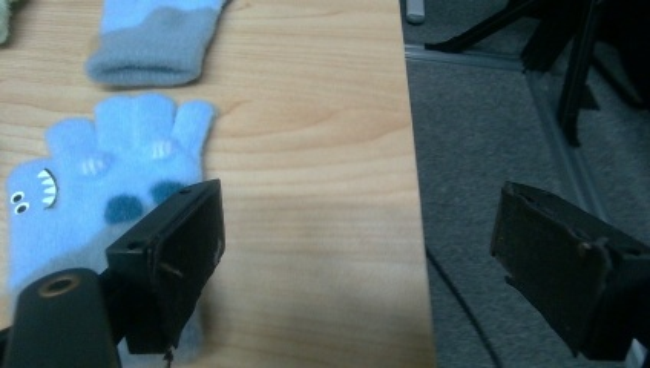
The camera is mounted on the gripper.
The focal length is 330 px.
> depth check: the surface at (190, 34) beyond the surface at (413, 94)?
no
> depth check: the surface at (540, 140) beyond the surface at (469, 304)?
yes
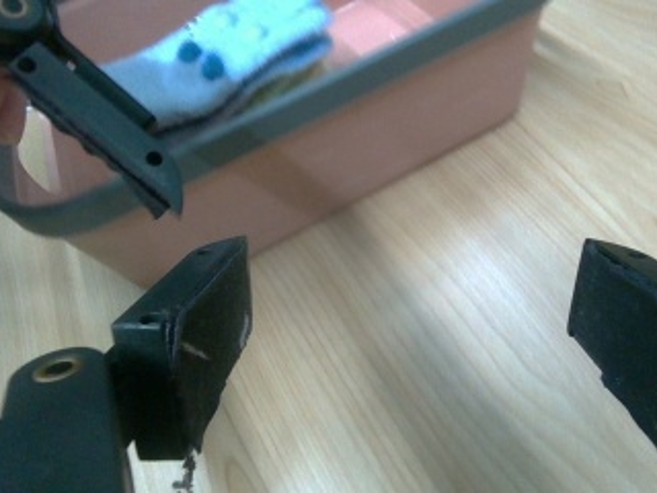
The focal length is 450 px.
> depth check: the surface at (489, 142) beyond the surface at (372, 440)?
yes
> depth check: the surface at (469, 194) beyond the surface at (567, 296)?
yes
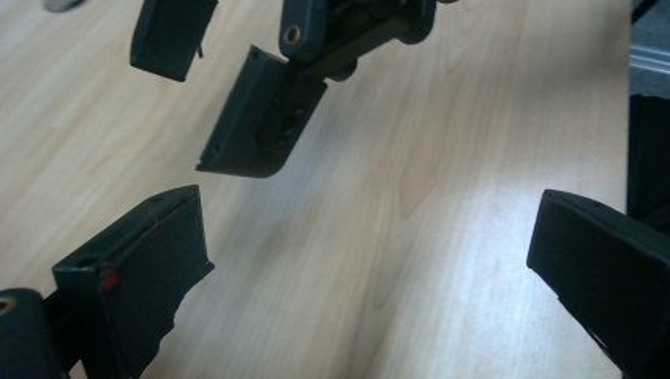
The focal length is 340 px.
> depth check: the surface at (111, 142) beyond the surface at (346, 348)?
yes
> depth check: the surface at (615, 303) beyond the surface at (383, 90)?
no
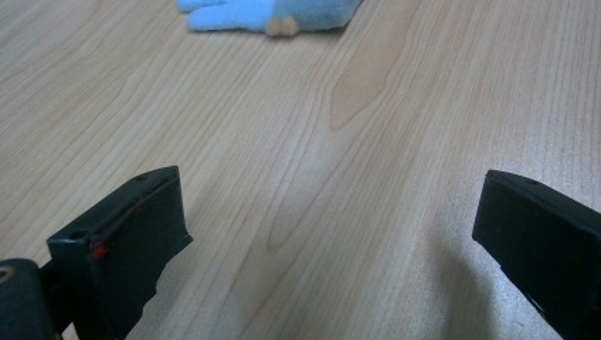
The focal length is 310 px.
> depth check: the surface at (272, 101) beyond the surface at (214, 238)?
yes
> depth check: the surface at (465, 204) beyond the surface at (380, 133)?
no
